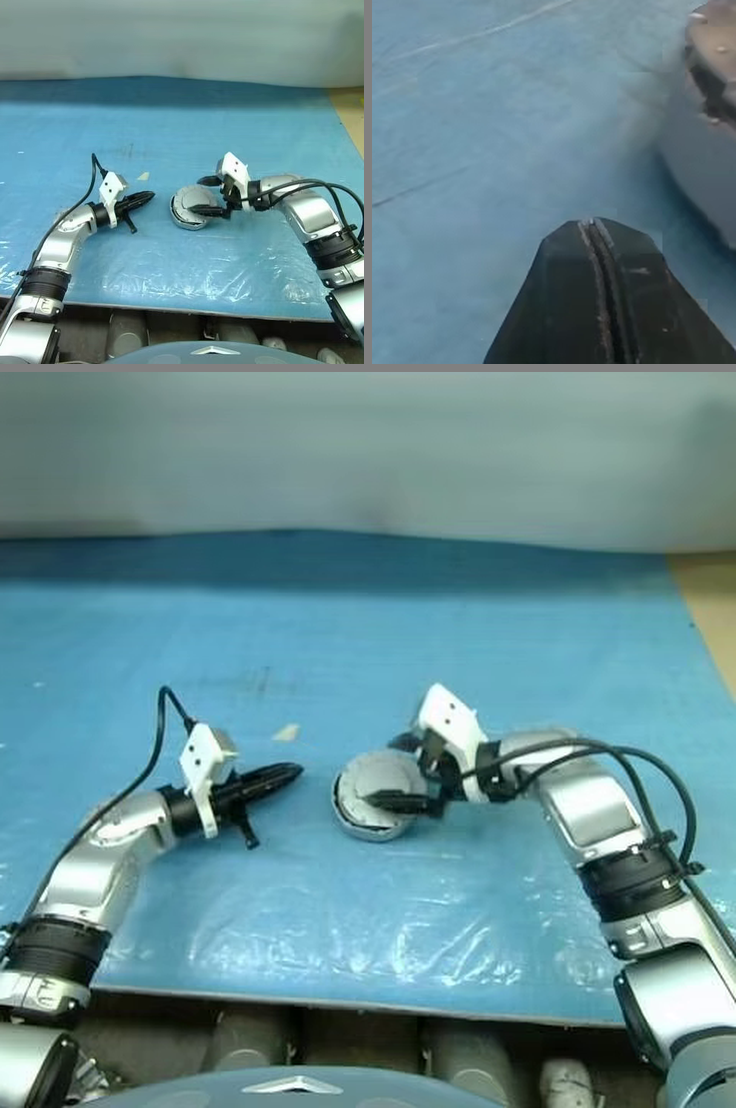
- What's the camera depth reading for point [622, 290]? Roughly is fine.
- 3 inches.
- Is distance camera to point [605, 234] smaller than 2 inches?
- No.
- camera distance: point [463, 208] less than point [555, 288]?
- No.
- So how far away from us is point [565, 279] in this picture? Roughly is fine.
- 3 inches.
- Guess how far point [462, 318] is from the lens. Roughly is fine.
- 5 inches.
- How far away does point [487, 58] sit from the point where this was shot? Roughly is fine.
- 8 inches.
- What's the straight distance from point [555, 288] over to point [462, 318]? Roughly is fine.
- 2 inches.
- How long would a straight line from point [622, 290] to point [463, 208] be? Roughly is fine.
- 3 inches.
